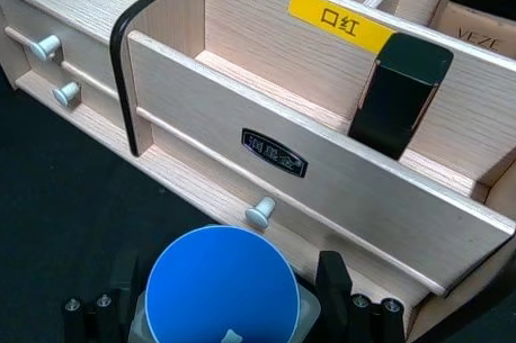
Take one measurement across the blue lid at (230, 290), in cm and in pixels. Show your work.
Physical size ≈ 5.5 cm
Opposite edges: (146, 296), (296, 287)
Size in the image = √((296 - 146)² + (296 - 287)²) = 150 px
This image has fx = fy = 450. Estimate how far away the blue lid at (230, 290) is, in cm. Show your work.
Depth = focal length · physical size / size in the image = 450 · 5.5 / 150 = 16.5 cm
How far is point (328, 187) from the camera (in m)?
0.171
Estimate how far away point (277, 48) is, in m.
0.219
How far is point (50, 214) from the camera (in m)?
0.235
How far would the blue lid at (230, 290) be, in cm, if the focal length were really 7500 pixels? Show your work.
Depth = focal length · physical size / size in the image = 7500 · 5.5 / 150 = 275.0 cm
